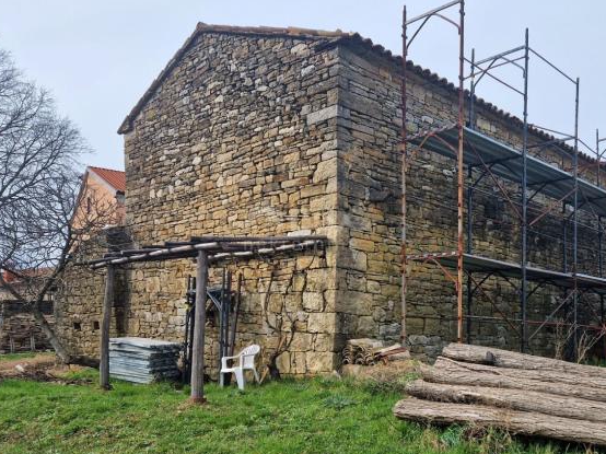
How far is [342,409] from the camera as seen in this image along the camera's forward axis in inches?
255

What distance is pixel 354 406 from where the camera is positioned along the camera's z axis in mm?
6567

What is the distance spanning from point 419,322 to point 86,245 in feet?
27.0

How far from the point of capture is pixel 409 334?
920 centimetres

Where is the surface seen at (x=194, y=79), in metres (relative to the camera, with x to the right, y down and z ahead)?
(-2.20, -2.99, 11.74)

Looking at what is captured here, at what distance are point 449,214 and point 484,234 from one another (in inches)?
44.6

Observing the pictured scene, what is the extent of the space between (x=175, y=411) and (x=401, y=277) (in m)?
4.01

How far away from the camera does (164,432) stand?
20.9 ft

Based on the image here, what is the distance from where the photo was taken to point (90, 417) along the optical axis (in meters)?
7.29

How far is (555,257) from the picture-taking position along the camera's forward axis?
12.9 meters

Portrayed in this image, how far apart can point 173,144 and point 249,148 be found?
257 cm

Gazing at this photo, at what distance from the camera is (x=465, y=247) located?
10536 mm

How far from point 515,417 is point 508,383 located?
21.7 inches

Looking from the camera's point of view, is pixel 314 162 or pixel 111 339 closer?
pixel 314 162

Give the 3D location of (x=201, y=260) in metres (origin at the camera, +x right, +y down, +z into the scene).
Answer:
(-1.38, 0.46, 7.92)

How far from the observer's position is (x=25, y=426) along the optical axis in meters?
7.34

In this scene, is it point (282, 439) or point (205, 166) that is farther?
point (205, 166)

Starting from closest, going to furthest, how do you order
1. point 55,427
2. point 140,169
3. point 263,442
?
point 263,442, point 55,427, point 140,169

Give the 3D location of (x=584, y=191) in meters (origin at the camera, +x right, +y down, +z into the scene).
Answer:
(5.96, -0.74, 12.32)

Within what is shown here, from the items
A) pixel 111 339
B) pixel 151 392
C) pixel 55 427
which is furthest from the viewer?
pixel 111 339

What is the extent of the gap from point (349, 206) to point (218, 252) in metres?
2.06

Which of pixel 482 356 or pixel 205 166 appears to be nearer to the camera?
pixel 482 356

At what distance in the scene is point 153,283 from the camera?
11893 millimetres
